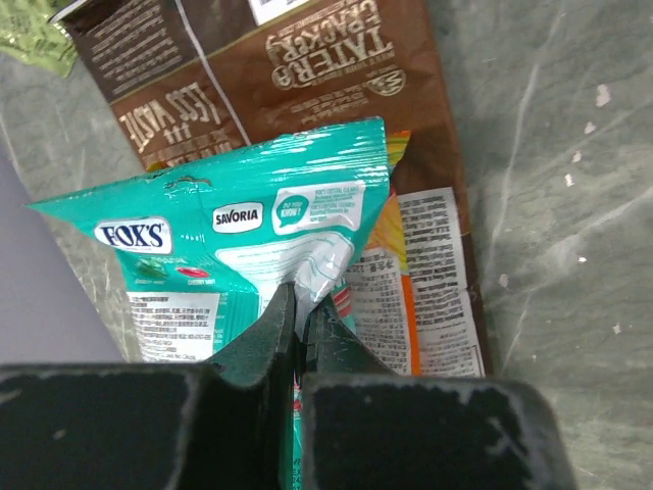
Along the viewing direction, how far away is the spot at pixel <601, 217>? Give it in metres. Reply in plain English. Roughly 0.152 m from the viewpoint.
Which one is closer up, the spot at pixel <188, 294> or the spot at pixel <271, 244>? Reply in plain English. The spot at pixel <271, 244> is closer.
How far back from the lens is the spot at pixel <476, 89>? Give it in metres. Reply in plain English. Roughly 0.150 m.
